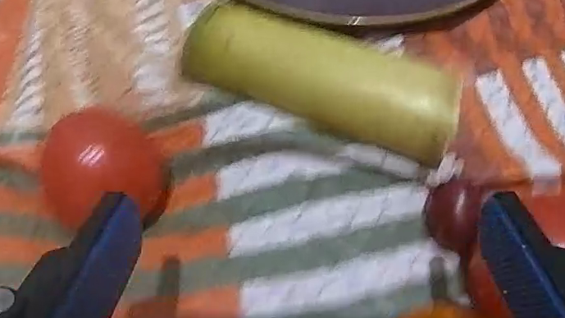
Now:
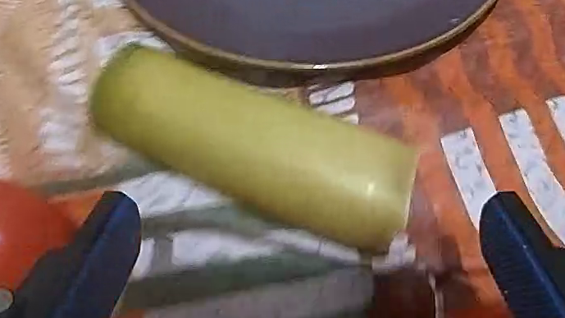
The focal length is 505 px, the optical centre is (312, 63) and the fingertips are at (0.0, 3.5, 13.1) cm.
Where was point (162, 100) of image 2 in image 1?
[246, 46]
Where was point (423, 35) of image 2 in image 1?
out of view
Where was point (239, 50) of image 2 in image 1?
[305, 10]
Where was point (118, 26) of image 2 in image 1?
out of view
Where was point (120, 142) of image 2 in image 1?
[205, 83]
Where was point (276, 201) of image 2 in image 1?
[349, 121]
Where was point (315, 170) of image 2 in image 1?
[383, 94]
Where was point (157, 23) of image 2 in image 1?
out of view
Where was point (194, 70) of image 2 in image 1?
[271, 23]
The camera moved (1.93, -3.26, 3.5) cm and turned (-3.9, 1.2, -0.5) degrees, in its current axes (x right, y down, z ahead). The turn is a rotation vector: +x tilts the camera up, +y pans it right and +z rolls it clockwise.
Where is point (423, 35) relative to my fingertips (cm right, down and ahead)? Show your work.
In image 1: out of view, so can't triangulate
Depth ~ 18.2 cm
Right of the camera = (x - centre x) * depth / focal length = (423 - 312) * 18.2 / 505 = 4.0 cm
Down from the camera = (y - centre y) * depth / focal length = (35 - 63) * 18.2 / 505 = -1.0 cm
Offset = (right, down, depth) - fingertips = (4.0, -1.0, 18.2) - (0.0, 3.5, 13.1) = (4.0, -4.5, 5.1) cm
Would closing now pinch that exact spot? no
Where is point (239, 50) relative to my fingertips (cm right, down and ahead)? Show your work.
In image 1: (305, 10)
Lens distortion: small
With the camera's turn undone = (305, 10) rotated by (3.9, -1.2, 0.5) degrees = (295, -25)
Parallax in y = -25 - 50 = -75 px
Pixels from centre = -25 - 63 = -88 px
Depth = (focal length * move down - pixels from centre * move ahead) / parallax = (505 * (-3.26) - (-88) * 3.5) / (-75) = (-1646.3 - (-308)) / (-75) = -1338.3 / (-75) = 17.8 cm
Right of the camera = (x - centre x) * depth / focal length = (239 - 312) * 17.8 / 505 = -2.6 cm
Down from the camera = (y - centre y) * depth / focal length = (50 - 63) * 17.8 / 505 = -0.5 cm
Offset = (right, down, depth) - fingertips = (-2.6, -0.5, 17.8) - (0.0, 3.5, 13.1) = (-2.6, -4.0, 4.7) cm
Would closing now pinch that exact spot? no
